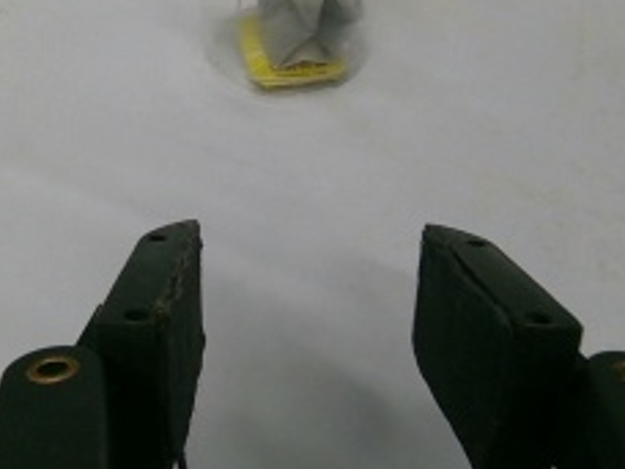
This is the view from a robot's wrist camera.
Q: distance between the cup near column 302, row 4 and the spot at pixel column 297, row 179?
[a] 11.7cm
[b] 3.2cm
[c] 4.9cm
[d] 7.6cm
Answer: [c] 4.9cm
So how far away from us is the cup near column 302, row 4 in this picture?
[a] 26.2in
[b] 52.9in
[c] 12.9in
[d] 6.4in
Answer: [d] 6.4in
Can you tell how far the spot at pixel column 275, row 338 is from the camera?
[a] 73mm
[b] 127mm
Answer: [b] 127mm
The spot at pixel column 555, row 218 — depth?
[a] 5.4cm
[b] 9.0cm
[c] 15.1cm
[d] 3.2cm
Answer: [c] 15.1cm
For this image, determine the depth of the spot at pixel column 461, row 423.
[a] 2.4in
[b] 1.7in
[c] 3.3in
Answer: [c] 3.3in
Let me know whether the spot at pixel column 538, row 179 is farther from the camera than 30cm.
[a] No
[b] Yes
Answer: [a] No
